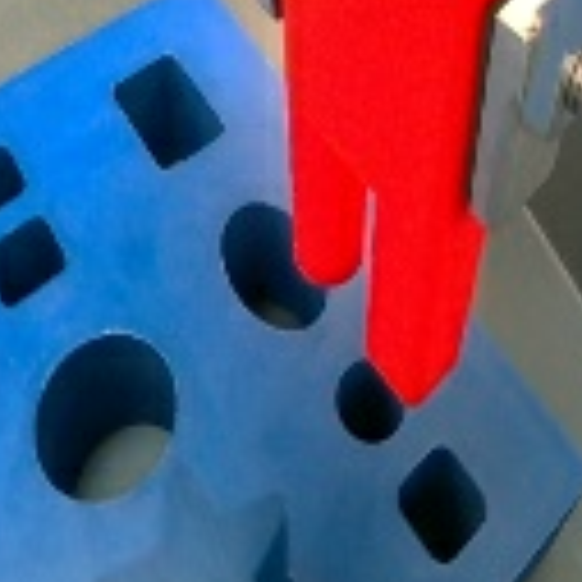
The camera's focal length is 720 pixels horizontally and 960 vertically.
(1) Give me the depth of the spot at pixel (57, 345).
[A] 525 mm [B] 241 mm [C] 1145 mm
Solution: B
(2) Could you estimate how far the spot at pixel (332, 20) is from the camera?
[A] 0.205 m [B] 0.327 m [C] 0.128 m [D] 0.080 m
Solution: C
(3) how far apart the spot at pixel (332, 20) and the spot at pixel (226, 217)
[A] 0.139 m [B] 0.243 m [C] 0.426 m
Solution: A
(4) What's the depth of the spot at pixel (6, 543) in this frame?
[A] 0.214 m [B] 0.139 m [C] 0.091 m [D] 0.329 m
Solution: A
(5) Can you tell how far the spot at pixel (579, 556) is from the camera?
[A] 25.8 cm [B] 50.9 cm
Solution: A
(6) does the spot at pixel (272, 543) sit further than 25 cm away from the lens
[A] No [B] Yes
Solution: A
